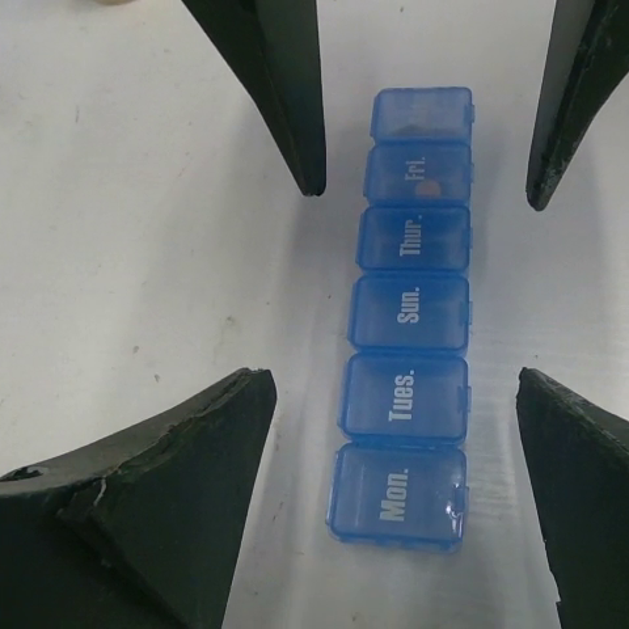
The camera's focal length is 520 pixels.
I'm wondering whether the pill organizer at pixel column 393, row 497 is less wide than 1.1 cm.
Answer: No.
What is the longest dimension of the pill organizer at pixel column 393, row 497? Answer in a sentence.
Answer: In real life, the pill organizer at pixel column 393, row 497 is about 4.0 cm long.
What depth would a depth sensor at the camera report for the pill organizer at pixel column 393, row 497? Answer in a sentence.
Answer: Looking through the camera, the pill organizer at pixel column 393, row 497 is about 14.6 cm away.
